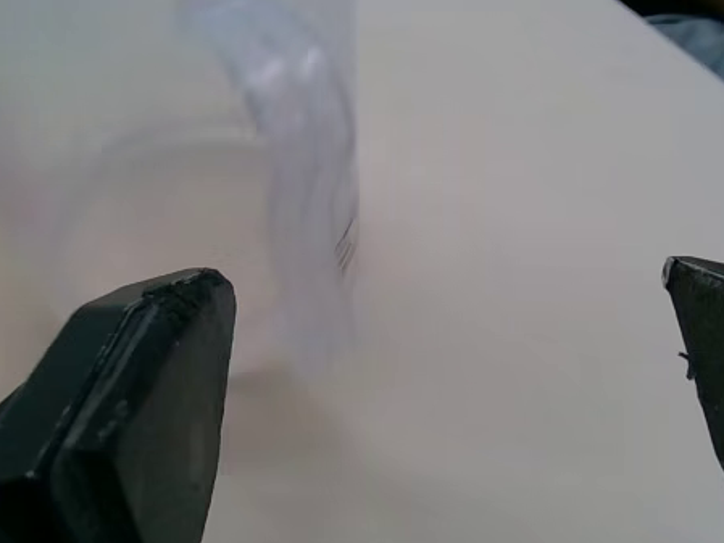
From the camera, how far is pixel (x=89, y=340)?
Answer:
2.7 in
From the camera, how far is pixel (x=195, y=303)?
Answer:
3.2 in
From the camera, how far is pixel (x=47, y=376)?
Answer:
2.5 in
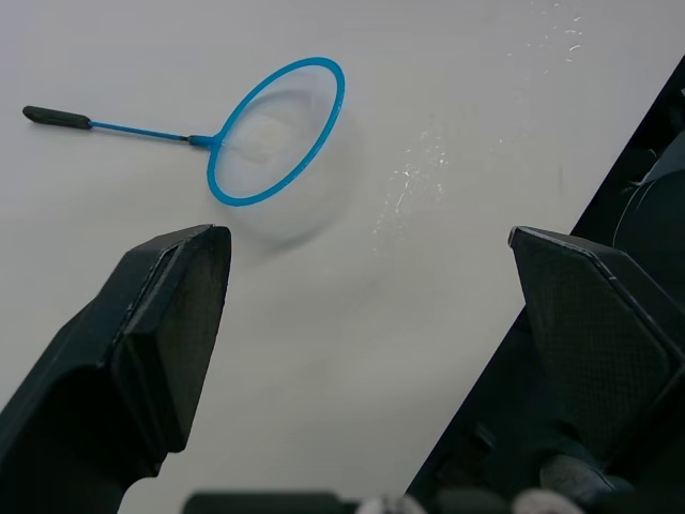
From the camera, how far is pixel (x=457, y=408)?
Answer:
6.0 in
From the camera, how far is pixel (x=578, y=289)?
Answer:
2.9 in
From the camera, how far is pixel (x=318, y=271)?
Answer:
7.2 in
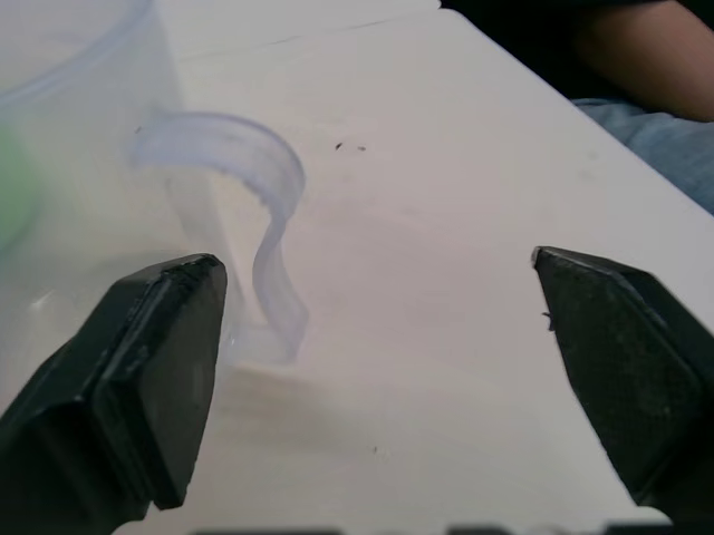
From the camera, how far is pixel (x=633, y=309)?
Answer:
2.6 in
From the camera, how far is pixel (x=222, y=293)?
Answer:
3.9 in
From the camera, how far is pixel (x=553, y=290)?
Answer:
3.6 in
